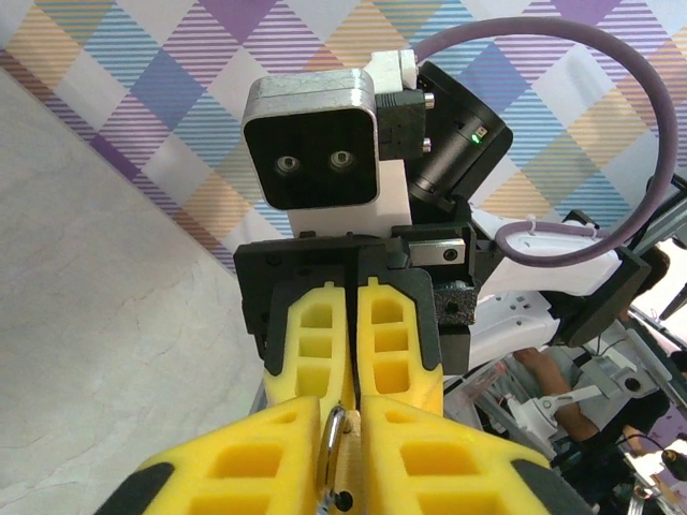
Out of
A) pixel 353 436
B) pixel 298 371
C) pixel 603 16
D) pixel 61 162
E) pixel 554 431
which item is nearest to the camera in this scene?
pixel 353 436

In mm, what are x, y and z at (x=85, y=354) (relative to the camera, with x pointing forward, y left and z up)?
(367, 221, -84)

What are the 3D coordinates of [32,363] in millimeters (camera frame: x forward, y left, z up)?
(327, 239, -82)

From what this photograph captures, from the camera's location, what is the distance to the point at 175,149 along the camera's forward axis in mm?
688

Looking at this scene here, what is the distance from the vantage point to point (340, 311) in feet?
0.460

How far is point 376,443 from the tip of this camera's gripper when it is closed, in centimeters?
2.4

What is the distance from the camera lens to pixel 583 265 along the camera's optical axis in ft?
1.233

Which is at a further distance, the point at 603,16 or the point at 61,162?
the point at 603,16

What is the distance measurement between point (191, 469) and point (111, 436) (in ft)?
1.091

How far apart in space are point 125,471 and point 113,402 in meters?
0.059

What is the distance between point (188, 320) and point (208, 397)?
0.106 meters

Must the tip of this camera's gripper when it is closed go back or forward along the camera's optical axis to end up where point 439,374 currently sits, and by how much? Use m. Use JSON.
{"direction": "forward", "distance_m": 0.030}

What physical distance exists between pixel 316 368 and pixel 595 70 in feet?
2.293

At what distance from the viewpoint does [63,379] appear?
13.23 inches

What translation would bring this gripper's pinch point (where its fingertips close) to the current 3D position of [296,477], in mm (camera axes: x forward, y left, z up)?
(-32, 7, 4)

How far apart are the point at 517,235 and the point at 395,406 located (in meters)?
0.294

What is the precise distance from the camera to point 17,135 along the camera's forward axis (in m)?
0.504

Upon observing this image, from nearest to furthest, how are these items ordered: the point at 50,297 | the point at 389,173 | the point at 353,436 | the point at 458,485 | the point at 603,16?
the point at 458,485, the point at 353,436, the point at 389,173, the point at 50,297, the point at 603,16

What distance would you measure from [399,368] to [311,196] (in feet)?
0.220

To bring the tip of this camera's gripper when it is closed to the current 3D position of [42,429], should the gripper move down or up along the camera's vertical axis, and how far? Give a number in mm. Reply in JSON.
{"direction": "down", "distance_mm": 87}

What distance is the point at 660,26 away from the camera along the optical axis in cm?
59.5

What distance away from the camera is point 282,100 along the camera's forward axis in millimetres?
128

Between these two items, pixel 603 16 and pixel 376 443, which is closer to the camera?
pixel 376 443

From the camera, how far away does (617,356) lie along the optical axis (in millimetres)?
736

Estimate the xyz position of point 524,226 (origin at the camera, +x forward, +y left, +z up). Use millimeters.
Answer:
(353, -157, 27)

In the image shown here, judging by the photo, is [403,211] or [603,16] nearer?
[403,211]

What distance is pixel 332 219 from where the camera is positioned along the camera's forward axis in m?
0.178
